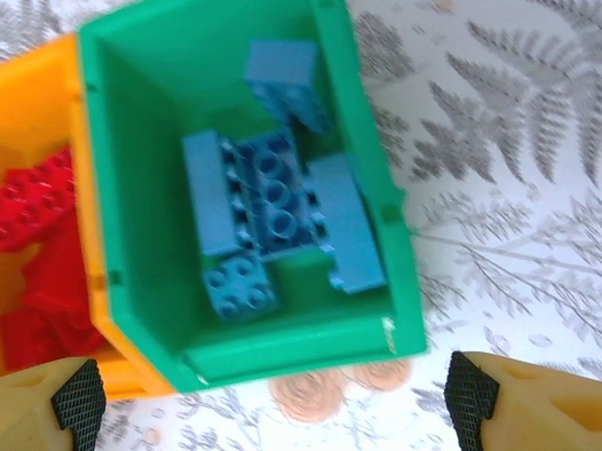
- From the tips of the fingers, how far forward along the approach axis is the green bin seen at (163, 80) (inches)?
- 7.6 in
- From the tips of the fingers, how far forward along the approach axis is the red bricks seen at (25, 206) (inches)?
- 5.9 in
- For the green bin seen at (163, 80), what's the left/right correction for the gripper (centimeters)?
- left 6.0 cm
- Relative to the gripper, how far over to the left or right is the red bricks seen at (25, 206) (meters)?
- left 0.132 m
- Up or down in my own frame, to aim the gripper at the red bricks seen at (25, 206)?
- down
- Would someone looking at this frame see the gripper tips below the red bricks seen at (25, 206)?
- yes
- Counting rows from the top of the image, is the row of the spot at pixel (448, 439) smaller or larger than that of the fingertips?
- larger
